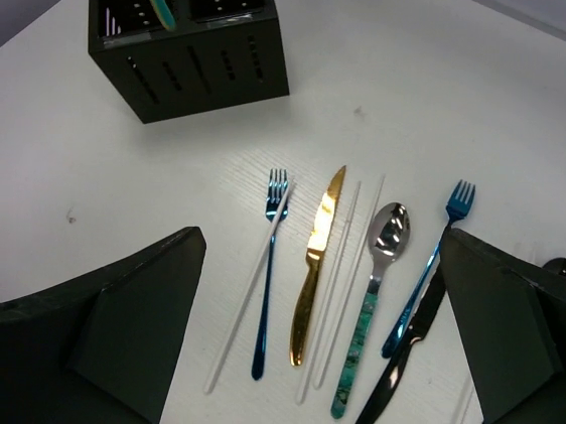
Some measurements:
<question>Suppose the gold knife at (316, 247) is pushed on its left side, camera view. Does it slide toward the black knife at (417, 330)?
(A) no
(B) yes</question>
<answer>(B)</answer>
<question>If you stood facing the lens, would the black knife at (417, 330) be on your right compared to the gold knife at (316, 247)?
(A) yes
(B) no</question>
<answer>(B)</answer>
